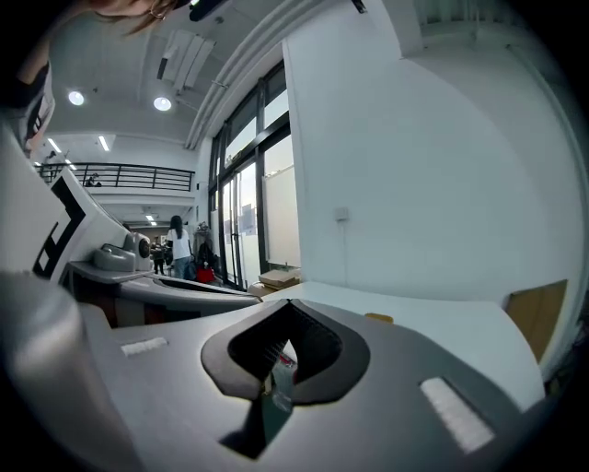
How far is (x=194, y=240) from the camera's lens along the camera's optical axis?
2920mm

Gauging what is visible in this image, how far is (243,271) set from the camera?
2460 millimetres

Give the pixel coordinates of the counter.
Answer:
(442, 333)

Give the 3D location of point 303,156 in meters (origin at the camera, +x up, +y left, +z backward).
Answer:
(0.628, -0.081, -1.074)

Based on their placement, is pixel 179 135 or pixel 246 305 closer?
pixel 246 305

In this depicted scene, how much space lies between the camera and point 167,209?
3.967 m

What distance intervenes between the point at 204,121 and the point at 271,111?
275.2 cm

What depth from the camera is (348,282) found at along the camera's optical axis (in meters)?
0.872

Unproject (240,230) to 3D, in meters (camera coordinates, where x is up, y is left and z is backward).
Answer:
(0.017, 0.966, -2.455)

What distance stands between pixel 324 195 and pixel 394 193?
1.514 feet

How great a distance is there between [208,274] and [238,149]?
8.921 ft

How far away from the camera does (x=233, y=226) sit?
8.419 ft

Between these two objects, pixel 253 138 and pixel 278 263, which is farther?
pixel 253 138

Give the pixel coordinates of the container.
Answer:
(377, 318)

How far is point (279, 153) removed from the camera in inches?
69.98

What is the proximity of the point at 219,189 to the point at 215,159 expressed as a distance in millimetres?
1211

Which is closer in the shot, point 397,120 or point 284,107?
point 397,120

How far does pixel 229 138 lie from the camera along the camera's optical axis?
2.935 m

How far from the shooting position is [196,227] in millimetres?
3060
